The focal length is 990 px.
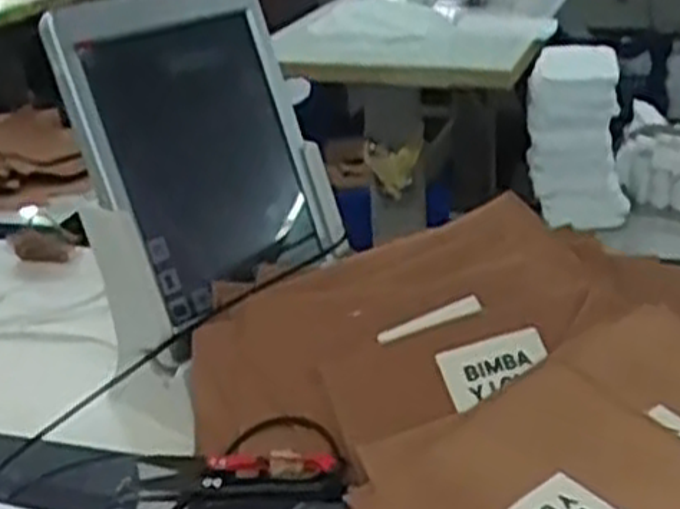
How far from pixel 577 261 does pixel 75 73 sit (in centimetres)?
30.3

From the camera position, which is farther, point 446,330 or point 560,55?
point 560,55

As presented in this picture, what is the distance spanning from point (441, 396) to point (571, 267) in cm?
11.7

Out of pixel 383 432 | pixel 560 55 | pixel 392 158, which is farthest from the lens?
pixel 392 158

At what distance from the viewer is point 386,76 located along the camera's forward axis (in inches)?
71.20

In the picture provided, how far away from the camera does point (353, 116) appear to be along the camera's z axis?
2463 millimetres

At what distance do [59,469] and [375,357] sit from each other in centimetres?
17.7

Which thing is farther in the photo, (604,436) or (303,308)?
(303,308)

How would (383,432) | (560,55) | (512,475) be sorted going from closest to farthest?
(512,475) → (383,432) → (560,55)

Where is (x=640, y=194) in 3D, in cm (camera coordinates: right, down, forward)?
(54.5, -10.9, 178.2)

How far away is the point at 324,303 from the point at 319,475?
107mm

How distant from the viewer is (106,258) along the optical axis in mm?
574

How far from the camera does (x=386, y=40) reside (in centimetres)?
201.0

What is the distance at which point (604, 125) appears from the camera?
1.669 m

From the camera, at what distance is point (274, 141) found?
2.132 ft

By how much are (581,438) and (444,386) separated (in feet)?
0.264

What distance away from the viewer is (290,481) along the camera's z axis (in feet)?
1.624

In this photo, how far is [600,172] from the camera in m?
1.724

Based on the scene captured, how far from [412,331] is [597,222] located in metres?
1.271

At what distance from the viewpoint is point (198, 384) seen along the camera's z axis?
1.818ft

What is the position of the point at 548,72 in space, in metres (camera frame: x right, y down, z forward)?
(0.369, -0.322, 1.743)

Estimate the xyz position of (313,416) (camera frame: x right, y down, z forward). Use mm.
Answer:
(-14, 85, 521)

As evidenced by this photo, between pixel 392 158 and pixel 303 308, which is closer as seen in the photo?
pixel 303 308
